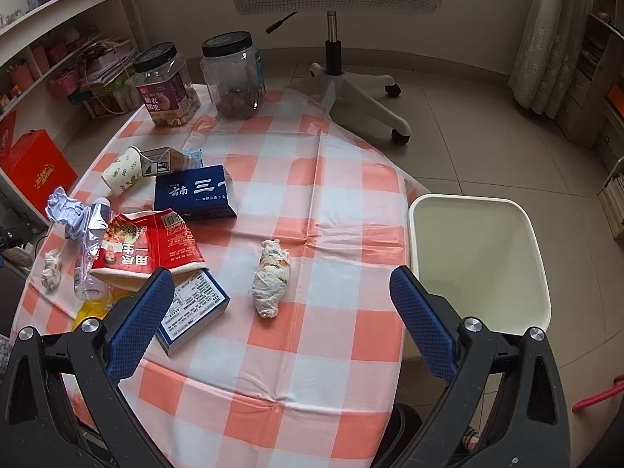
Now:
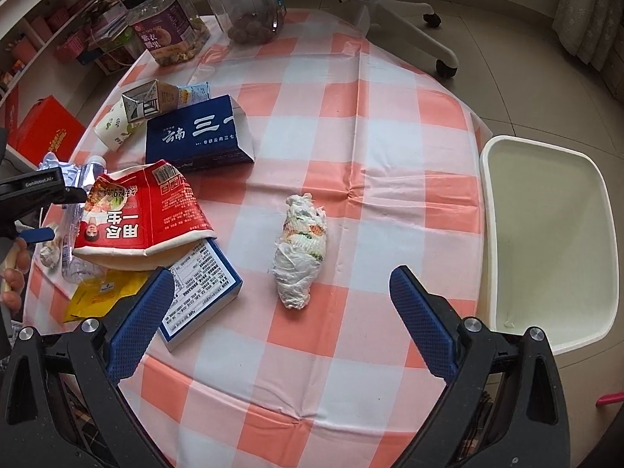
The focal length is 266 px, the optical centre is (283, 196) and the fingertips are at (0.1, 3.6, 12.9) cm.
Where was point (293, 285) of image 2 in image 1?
[267, 299]
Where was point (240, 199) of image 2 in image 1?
[226, 243]
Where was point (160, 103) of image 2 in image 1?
[171, 165]
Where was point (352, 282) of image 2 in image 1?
[308, 300]
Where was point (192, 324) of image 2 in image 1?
[189, 332]
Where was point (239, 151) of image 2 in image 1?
[228, 208]
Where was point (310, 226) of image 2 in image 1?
[278, 260]
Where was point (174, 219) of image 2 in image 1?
[178, 253]
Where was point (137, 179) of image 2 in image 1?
[147, 221]
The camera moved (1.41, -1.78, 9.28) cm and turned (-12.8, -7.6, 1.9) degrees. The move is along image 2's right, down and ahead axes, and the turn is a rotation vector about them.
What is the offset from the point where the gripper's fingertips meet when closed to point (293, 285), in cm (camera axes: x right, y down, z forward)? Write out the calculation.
Match in image 1: (267, 299)
Lens distortion: too large to triangulate
Depth by eye: about 18.4 cm
Right of the camera: about 0.7 cm
Down from the camera: about 6.4 cm
From the fingertips = (right, down, depth) - fingertips = (0.7, 6.4, 18.4) - (0.1, 3.6, 12.9) = (0.6, 2.8, 5.5) cm
Between the fingers? no
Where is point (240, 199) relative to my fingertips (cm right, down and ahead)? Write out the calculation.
Match in image 1: (226, 243)
Lens distortion: small
With the camera's turn undone = (226, 243) rotated by (12.8, 7.6, -1.9) degrees = (263, 184)
Disparity in x = 263 - 240 = 23 px
Pixels from centre = 263 - 283 = -20 px
Depth = (focal length * move right - pixels from centre * move ahead) / disparity = (266 * 1.41 - (-20) * 9.28) / 23 = (375.06 - (-185.6)) / 23 = 560.66 / 23 = 24.4 cm
Right of the camera = (x - centre x) * depth / focal length = (240 - 283) * 24.4 / 266 = -3.9 cm
Down from the camera = (y - centre y) * depth / focal length = (199 - 196) * 24.4 / 266 = 0.3 cm
From the fingertips = (right, down, depth) - fingertips = (-3.9, 0.3, 24.4) - (0.1, 3.6, 12.9) = (-4.0, -3.3, 11.5) cm
Between the fingers? no
